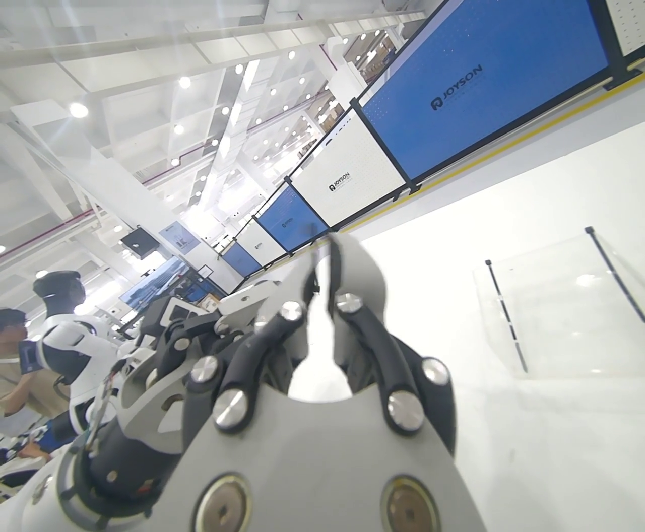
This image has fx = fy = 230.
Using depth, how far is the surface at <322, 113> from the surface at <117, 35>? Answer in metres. 4.14m
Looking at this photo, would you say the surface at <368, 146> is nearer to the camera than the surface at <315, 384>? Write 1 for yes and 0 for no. 0
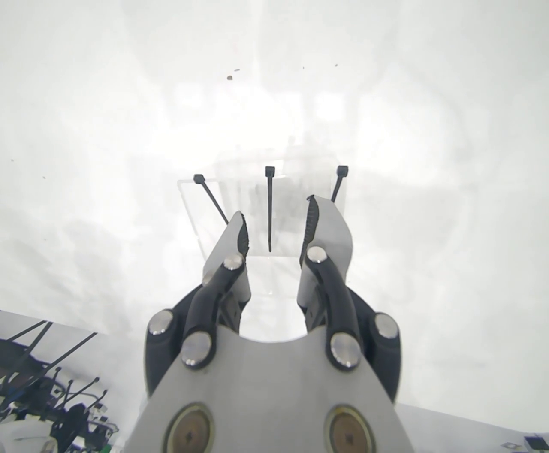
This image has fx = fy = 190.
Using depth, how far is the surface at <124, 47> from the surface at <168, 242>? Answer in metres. 0.14m
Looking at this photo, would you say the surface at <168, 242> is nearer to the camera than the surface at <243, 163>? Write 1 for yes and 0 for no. 0
